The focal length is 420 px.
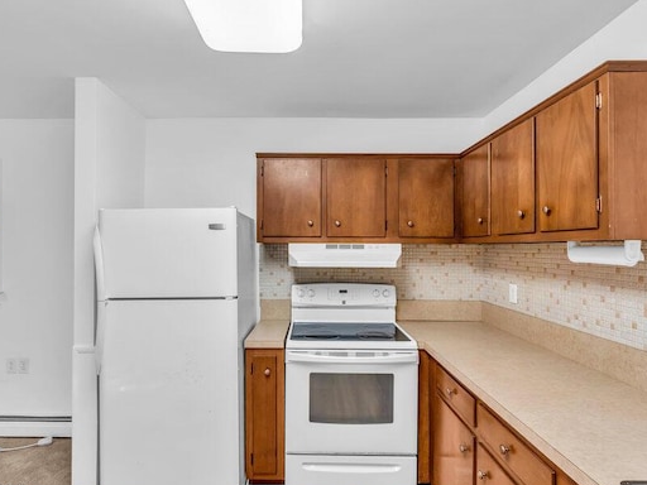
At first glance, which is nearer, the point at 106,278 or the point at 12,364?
the point at 106,278

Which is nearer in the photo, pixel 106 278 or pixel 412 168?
pixel 106 278

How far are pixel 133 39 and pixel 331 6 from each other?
0.94 m

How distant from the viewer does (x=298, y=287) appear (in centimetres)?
292

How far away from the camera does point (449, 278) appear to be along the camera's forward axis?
3.10m

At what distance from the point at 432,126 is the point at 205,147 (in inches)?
66.2

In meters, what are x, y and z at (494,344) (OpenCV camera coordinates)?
(0.94, 0.56, 2.36)

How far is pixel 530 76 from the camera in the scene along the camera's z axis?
2367 mm

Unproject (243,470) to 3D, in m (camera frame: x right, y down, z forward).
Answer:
(-0.45, 1.28, 2.34)

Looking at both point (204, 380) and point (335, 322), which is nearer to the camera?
point (204, 380)

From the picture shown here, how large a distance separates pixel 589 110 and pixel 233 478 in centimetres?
231

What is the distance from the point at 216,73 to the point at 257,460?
7.09 feet

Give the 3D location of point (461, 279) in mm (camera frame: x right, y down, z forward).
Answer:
(1002, 272, 3097)

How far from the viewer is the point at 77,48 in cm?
198

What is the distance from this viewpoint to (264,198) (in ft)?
9.04

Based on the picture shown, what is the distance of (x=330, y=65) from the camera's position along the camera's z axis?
2190mm

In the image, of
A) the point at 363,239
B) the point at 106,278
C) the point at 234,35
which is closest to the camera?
the point at 234,35

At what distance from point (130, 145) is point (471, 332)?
2.54 metres

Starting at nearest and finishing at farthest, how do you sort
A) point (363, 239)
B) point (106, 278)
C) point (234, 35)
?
point (234, 35) → point (106, 278) → point (363, 239)

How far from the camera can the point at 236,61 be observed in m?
2.12

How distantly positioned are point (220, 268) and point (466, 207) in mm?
1532

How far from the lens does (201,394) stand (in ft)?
7.16

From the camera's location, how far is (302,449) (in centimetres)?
233
